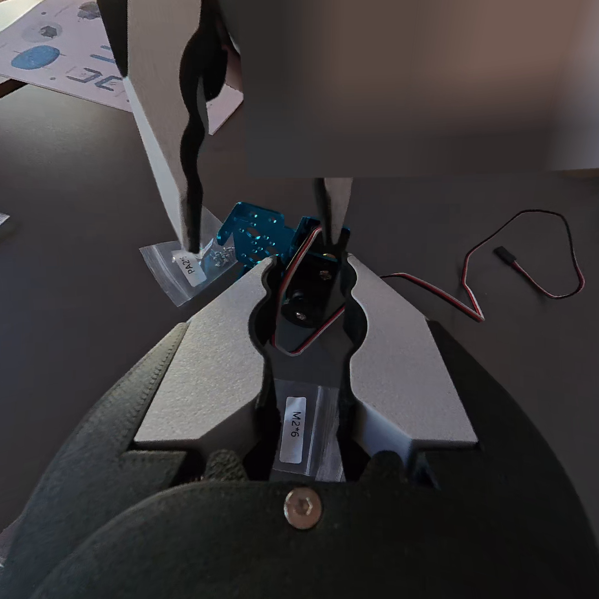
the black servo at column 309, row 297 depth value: 141 millimeters
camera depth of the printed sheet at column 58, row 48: 337 millimeters
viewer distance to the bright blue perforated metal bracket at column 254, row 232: 167 millimeters
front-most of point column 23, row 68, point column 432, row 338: Point column 432, row 338
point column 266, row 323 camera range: 106 millimeters
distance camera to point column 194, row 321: 97 millimeters
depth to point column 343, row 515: 50 millimeters
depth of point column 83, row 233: 214 millimeters
